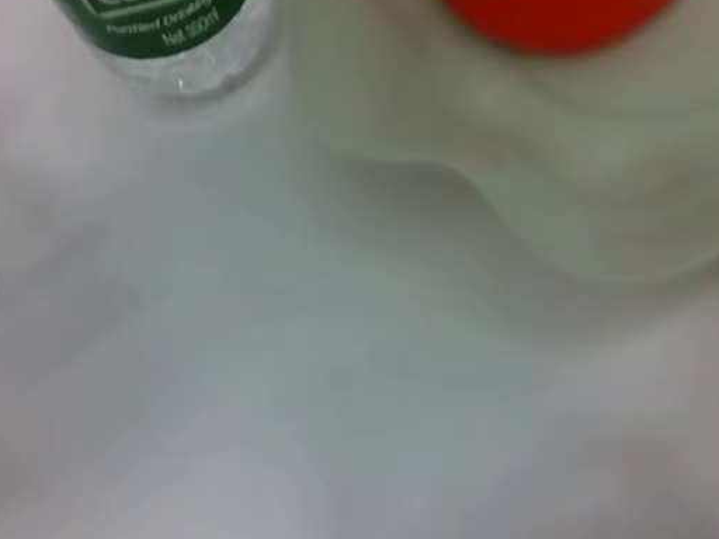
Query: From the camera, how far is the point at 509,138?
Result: 25.1 cm.
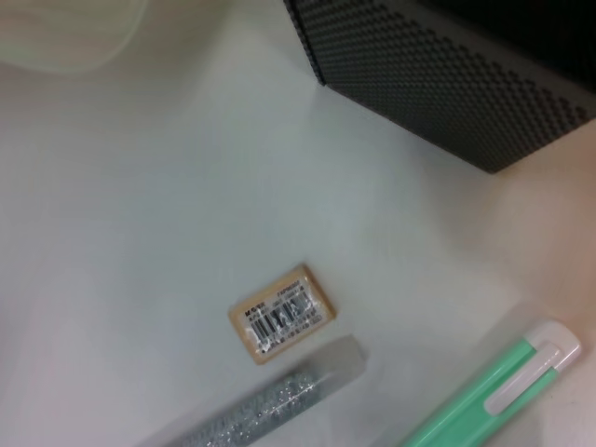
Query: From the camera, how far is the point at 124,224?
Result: 21.5 cm.
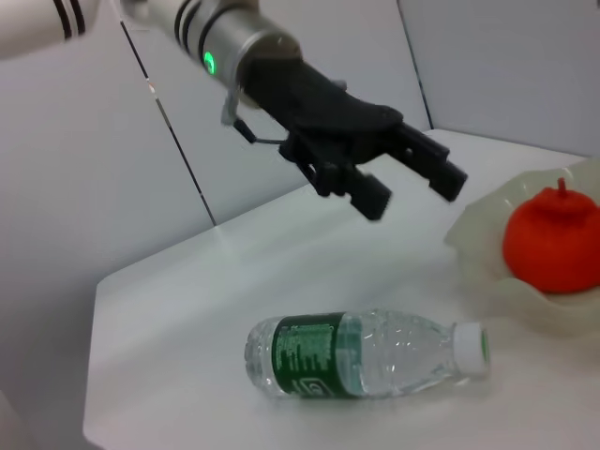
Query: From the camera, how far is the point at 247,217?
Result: 88.9 cm.
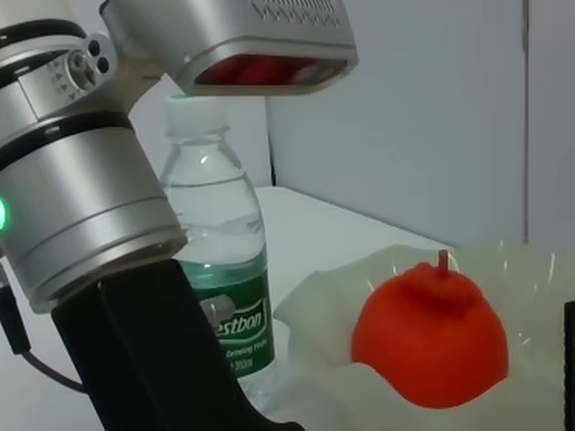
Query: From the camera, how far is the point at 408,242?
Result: 80.9 cm.
